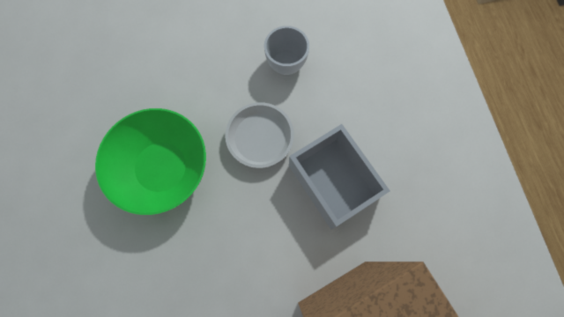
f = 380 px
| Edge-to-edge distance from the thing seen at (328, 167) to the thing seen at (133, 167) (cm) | 8 |
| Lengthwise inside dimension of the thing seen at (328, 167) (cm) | 7 |
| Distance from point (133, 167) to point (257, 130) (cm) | 14 |
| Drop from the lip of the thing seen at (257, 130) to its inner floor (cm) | 1 |
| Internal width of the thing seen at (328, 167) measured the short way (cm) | 5 |
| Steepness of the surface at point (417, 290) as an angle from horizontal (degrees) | 0 |
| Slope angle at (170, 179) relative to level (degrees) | 0 |
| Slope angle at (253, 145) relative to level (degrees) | 0 |
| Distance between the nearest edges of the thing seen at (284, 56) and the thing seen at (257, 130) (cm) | 4 |
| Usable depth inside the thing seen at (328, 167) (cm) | 4 |
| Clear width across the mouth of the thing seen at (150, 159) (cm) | 11 |
